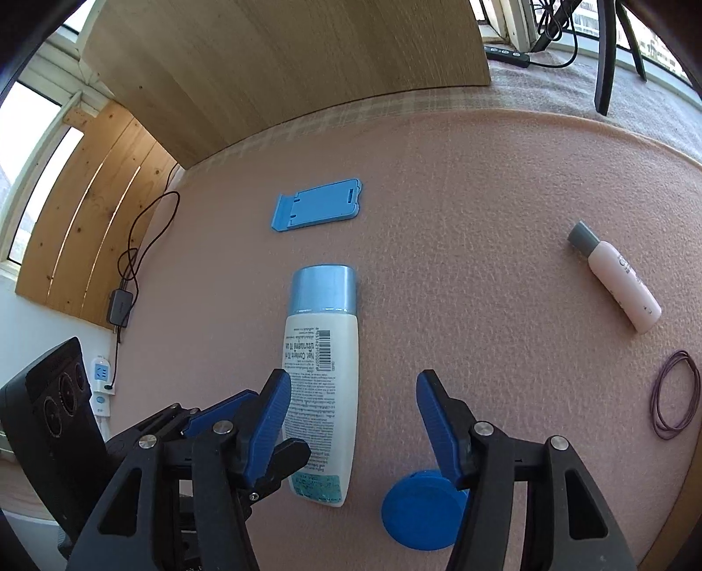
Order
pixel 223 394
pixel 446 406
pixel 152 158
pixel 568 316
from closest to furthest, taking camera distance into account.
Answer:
pixel 446 406 < pixel 568 316 < pixel 223 394 < pixel 152 158

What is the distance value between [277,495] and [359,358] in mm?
122

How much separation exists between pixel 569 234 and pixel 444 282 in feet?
0.265

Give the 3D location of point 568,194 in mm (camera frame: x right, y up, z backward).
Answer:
(138, 71, -121)

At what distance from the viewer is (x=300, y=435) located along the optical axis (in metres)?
0.133

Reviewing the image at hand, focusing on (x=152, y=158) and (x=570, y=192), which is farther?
(x=152, y=158)

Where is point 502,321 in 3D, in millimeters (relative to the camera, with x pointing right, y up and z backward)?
(79, -9, -127)

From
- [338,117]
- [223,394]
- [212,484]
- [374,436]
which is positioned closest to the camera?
[212,484]

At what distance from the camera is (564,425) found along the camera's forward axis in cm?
9.6

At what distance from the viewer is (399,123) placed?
19.8 centimetres

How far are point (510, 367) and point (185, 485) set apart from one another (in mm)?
316

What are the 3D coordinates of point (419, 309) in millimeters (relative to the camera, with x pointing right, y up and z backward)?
(38, -2, -150)

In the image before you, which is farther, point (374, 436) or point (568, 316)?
point (374, 436)

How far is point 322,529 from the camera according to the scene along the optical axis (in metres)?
0.135

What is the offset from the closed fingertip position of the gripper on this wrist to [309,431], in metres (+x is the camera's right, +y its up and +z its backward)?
(-0.024, -0.031, -0.003)

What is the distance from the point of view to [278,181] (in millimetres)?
248

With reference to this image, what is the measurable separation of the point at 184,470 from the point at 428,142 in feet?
0.788

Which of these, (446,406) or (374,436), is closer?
(446,406)

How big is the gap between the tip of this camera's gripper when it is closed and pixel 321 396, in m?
0.021

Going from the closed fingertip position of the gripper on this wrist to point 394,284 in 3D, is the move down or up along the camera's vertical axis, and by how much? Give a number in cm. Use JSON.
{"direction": "up", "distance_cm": 4.9}

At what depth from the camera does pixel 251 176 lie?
280mm

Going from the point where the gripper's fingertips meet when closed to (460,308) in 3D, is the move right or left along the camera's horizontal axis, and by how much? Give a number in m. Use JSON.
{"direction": "right", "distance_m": 0.058}

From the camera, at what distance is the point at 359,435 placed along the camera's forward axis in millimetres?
145

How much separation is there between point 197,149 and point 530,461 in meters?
0.558

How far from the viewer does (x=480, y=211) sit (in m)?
0.148

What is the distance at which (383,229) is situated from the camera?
17.6cm

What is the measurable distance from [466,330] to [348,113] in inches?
9.86
